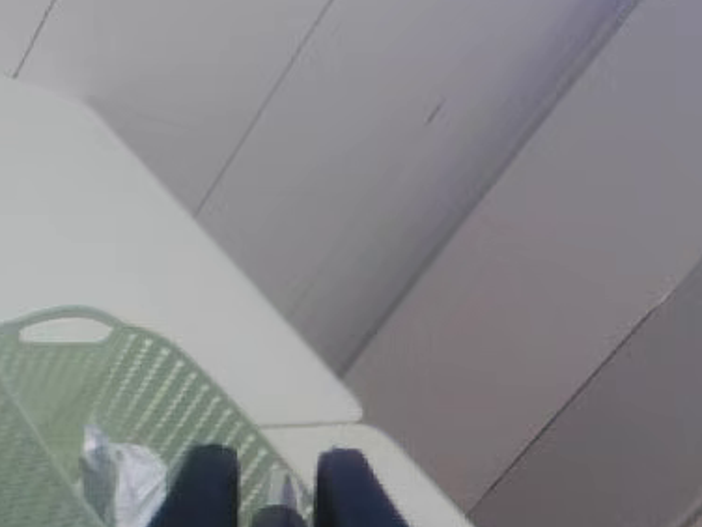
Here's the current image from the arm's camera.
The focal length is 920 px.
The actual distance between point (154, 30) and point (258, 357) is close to 52.9 centimetres.
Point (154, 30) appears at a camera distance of 117.0 centimetres.
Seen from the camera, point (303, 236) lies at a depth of 168.7 centimetres.
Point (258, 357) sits 85.0 centimetres from the camera.
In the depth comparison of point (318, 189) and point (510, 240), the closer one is point (318, 189).
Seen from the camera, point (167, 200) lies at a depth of 106.0 centimetres.
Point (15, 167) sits 89.0 centimetres from the camera.
